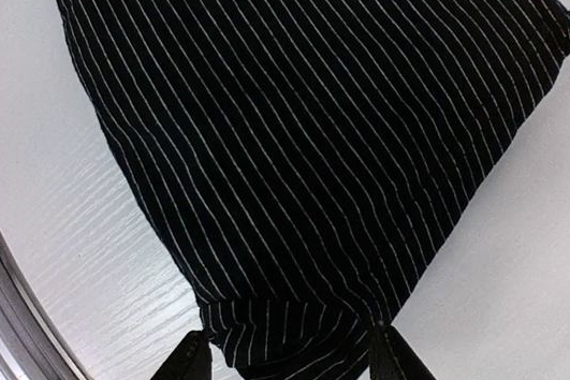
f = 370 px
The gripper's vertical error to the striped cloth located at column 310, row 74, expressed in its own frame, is 6 centimeters up.
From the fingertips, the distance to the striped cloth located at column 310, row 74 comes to 9 centimeters.
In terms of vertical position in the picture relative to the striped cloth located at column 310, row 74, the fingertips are further down.
